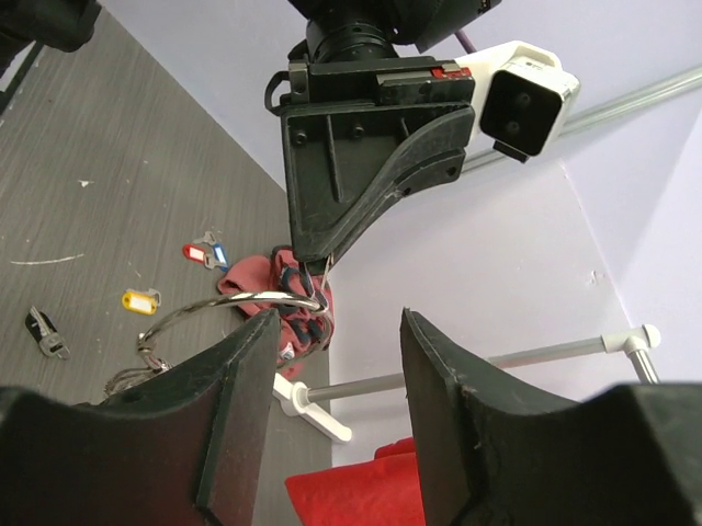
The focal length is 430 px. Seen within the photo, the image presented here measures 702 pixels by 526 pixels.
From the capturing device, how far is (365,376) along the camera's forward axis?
0.927 m

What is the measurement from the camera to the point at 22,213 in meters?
0.452

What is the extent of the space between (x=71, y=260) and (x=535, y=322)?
0.757 m

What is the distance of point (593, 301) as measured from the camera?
0.783 m

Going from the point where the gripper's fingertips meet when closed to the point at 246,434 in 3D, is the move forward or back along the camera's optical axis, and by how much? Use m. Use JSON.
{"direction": "back", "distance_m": 0.047}

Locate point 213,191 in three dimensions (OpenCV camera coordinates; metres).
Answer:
(-0.234, -0.136, 0.764)

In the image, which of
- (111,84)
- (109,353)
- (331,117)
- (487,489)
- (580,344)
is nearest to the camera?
(487,489)

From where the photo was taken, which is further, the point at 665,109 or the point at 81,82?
the point at 665,109

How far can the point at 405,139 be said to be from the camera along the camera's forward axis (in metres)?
0.218

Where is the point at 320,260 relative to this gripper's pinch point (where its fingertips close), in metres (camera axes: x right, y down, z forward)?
(-0.009, -0.021, 0.043)

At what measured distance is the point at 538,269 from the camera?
860mm

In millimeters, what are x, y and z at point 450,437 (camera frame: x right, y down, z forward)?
(20, 33, 82)

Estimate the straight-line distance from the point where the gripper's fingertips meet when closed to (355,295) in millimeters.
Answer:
894

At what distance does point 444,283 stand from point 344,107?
0.768 metres

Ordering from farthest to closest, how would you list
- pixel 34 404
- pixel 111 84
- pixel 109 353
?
pixel 111 84, pixel 109 353, pixel 34 404

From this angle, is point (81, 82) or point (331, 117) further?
point (81, 82)

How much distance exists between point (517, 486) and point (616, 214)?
94.8cm

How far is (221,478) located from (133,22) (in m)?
0.873

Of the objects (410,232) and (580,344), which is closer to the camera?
(580,344)

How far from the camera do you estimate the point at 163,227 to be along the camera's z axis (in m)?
0.630

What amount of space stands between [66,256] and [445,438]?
520mm

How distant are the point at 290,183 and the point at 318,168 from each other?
1.8 cm

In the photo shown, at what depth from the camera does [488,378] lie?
0.085m

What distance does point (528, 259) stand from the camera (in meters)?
0.879

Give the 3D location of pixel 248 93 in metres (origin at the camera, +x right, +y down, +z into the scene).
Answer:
(-0.194, -0.350, 0.862)

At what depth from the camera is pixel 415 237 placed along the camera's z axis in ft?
3.407

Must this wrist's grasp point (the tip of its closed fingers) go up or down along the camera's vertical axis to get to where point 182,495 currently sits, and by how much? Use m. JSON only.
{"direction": "down", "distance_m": 0.019}
